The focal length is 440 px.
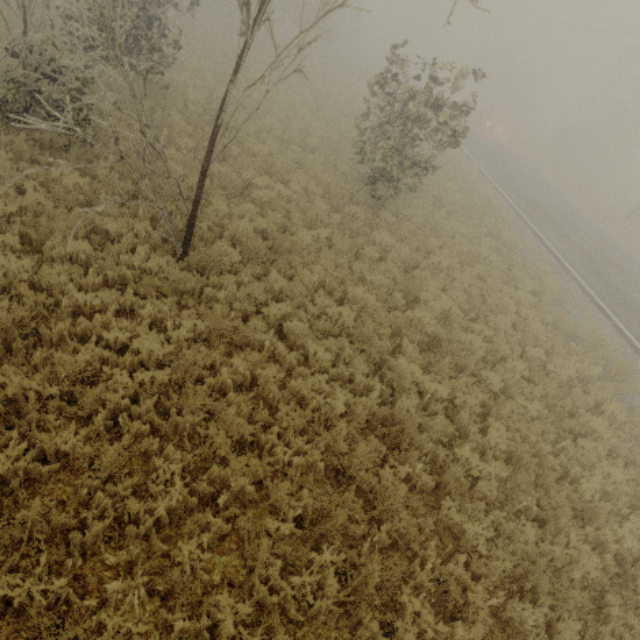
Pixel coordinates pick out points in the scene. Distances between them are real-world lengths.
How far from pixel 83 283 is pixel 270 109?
1351 cm

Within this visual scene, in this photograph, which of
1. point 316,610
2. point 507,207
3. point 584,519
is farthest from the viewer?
point 507,207

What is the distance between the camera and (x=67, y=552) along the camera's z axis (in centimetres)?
474

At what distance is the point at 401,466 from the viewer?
261 inches

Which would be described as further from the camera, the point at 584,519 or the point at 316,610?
the point at 584,519

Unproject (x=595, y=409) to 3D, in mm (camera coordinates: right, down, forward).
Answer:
(6530, 2071, 10438)

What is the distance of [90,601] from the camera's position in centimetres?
429

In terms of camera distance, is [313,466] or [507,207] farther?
[507,207]

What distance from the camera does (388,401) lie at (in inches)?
315

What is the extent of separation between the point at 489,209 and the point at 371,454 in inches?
603

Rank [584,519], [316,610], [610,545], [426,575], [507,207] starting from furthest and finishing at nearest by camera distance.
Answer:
[507,207] > [584,519] > [610,545] > [426,575] > [316,610]

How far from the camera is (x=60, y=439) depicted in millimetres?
5239

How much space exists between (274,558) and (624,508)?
6426 mm

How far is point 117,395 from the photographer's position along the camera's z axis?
5.86 metres

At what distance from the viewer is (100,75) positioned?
14052mm

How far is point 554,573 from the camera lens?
6599mm

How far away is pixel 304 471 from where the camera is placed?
6.44 metres

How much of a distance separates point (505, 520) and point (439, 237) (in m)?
9.53

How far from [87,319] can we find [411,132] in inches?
408

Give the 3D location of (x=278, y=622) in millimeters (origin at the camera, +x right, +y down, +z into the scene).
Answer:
(-423, 3061, 4675)

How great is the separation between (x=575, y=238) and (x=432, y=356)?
15.5 metres

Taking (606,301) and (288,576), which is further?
(606,301)
